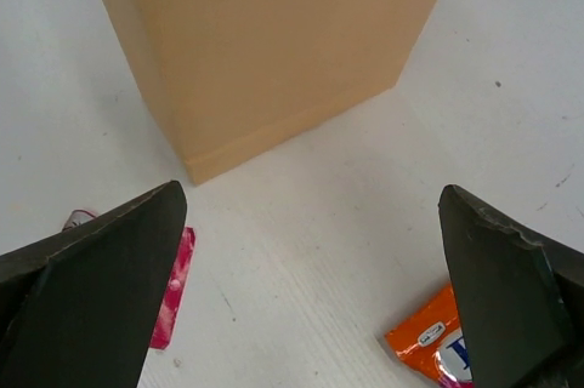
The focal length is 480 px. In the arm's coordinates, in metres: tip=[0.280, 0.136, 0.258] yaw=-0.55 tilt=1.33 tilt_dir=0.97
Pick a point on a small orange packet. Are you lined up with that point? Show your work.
Small orange packet: at (435, 342)
Spot straight below the gripper: (268, 295)
Offset right in the image ≈ 0.122 m
Offset up in the image ≈ -0.034 m
Image right, in the arm's axes = (cos(yaw), sin(yaw)) = (cos(-0.55), sin(-0.55)) = (0.853, -0.523)
Image up, in the arm's axes = (-sin(yaw), cos(yaw)) = (0.523, 0.853)
Move = offset right × image right + offset up × image up = 0.122 × (0.853, -0.523) + (-0.034) × (0.523, 0.853) = (0.086, -0.093) m
Target = tip + move = (0.280, 0.136) + (0.086, -0.093) = (0.366, 0.043) m
Distance to move = √(0.086² + (-0.093)²) = 0.127 m
Lined up (within 0.02 m)? 0.127 ≥ 0.02, so no
